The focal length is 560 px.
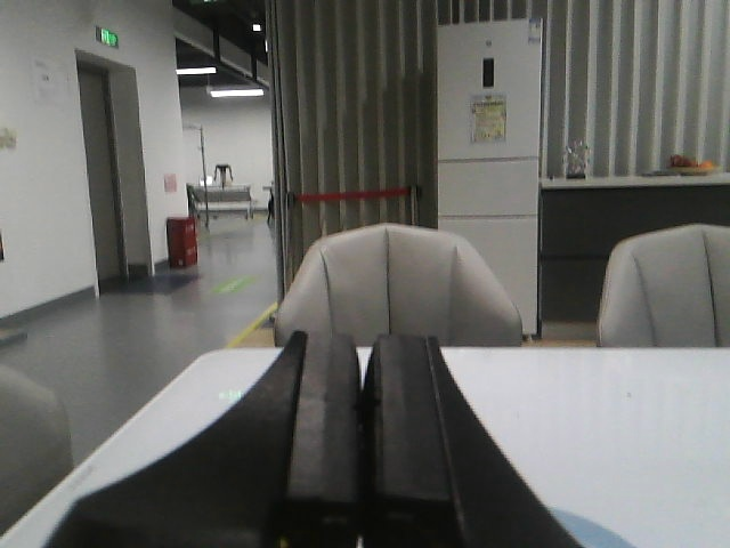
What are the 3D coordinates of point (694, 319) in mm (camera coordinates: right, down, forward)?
(618, 132, 1063)

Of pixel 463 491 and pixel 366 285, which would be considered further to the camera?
pixel 366 285

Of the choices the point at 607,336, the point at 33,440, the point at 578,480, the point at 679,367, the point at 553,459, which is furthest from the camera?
the point at 607,336

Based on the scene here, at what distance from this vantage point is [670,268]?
3.546 feet

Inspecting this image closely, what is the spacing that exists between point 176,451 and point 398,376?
1.58 inches

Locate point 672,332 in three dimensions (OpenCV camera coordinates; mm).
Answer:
(571, 157, 1052)

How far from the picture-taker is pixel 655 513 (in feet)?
1.574

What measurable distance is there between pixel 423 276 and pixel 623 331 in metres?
0.409

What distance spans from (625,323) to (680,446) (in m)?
0.461

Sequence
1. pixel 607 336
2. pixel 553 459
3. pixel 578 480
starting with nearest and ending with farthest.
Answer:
pixel 578 480, pixel 553 459, pixel 607 336

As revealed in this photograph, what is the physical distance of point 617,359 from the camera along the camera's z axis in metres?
0.864

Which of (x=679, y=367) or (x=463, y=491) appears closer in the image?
(x=463, y=491)

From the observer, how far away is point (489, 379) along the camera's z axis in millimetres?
795

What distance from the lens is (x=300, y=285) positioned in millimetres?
1193

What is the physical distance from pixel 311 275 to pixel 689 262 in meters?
0.751

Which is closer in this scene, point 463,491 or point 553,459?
point 463,491

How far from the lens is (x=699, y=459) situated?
1.849 feet

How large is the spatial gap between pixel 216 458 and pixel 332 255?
116.3 centimetres

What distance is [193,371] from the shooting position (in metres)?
0.862

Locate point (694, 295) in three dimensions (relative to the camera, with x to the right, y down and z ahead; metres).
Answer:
(0.623, 0.088, 1.072)

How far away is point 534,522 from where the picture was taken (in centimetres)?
6.9

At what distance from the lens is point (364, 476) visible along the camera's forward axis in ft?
0.255

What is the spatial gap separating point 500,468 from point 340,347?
42 millimetres
